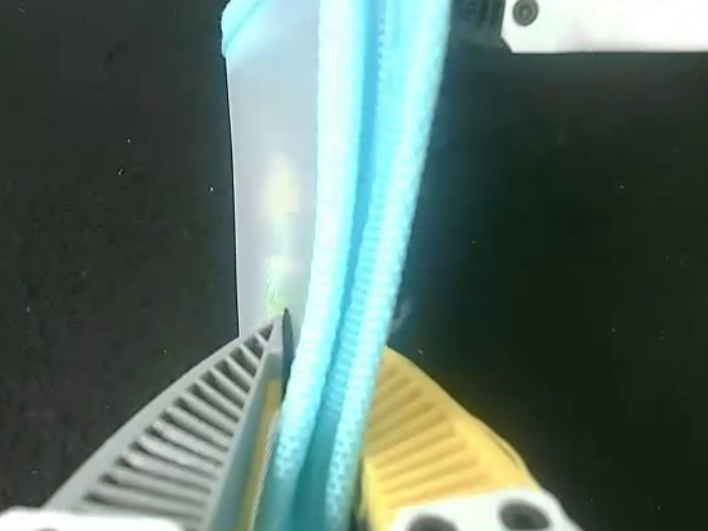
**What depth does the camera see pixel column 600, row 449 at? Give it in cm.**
Maybe 22.0 cm.

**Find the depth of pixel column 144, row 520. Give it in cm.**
It's roughly 7.8 cm from the lens.

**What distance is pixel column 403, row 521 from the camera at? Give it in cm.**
I'd say 8.5 cm.

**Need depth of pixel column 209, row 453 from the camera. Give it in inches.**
That's 3.7 in.

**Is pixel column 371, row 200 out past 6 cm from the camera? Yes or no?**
Yes

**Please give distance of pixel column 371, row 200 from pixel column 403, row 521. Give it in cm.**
Somewhere around 5.1 cm.

